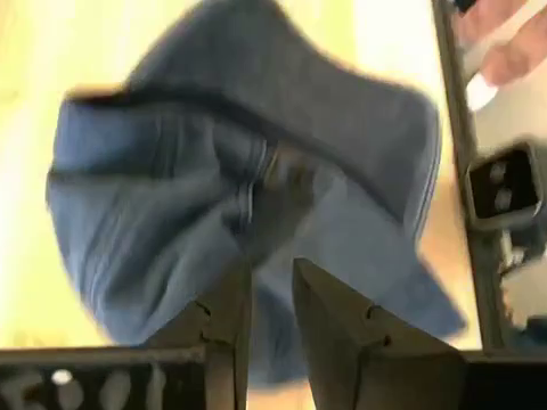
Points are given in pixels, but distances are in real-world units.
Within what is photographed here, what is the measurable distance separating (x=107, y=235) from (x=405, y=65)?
0.27 m

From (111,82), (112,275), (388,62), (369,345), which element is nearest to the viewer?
(369,345)

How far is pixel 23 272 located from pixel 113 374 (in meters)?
0.18

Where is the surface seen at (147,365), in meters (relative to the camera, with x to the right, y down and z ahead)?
(-0.012, 0.015, 0.034)

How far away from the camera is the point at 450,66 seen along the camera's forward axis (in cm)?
30.9

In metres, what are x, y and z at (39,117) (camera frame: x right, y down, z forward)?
(-0.137, -0.051, 0.204)

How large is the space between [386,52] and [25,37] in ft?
0.86

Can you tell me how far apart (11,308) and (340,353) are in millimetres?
172

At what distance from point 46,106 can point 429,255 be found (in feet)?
0.84

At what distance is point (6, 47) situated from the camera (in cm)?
21.3

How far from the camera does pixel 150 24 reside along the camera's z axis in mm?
250

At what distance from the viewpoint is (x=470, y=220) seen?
0.842 feet

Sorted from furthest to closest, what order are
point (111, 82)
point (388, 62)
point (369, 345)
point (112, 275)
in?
point (388, 62) → point (111, 82) → point (112, 275) → point (369, 345)

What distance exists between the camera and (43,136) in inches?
7.94

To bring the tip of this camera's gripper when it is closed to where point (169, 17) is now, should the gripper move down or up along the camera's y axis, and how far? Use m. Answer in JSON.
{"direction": "up", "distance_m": 0.153}

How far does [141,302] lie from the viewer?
0.15 meters

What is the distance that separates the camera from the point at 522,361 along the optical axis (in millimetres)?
38

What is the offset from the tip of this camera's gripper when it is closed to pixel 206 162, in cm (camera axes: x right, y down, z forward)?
(-3.7, -4.3, 8.7)

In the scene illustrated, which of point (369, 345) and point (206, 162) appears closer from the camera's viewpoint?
point (369, 345)

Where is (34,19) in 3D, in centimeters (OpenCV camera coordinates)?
(-15.4, -12.0, 22.5)

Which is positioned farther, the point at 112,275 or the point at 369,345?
the point at 112,275

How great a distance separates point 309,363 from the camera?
0.09m

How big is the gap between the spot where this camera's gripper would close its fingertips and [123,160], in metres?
0.12

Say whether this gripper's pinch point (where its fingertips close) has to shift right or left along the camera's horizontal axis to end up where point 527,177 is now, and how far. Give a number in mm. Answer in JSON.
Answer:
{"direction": "right", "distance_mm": 145}

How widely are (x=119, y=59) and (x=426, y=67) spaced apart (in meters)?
0.24

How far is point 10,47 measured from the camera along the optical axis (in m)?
0.21

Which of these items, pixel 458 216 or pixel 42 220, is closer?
pixel 42 220
